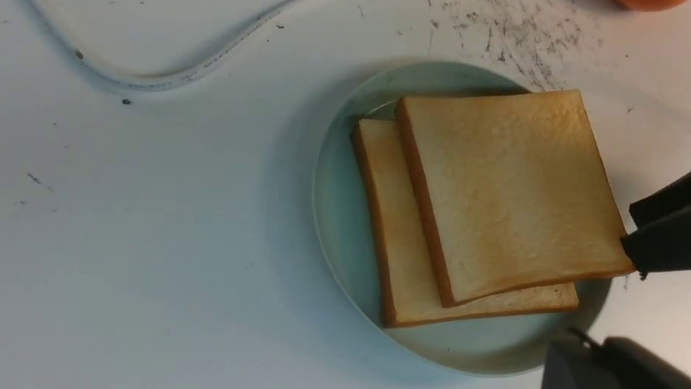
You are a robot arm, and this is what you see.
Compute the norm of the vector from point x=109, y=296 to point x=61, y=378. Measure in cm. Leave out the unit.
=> 4.2
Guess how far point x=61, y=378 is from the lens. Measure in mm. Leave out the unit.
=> 300
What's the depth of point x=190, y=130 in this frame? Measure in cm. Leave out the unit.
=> 36.4
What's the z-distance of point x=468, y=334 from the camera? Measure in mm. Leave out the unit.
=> 371
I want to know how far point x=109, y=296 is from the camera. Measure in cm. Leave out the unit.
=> 31.9
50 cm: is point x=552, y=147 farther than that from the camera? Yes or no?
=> No
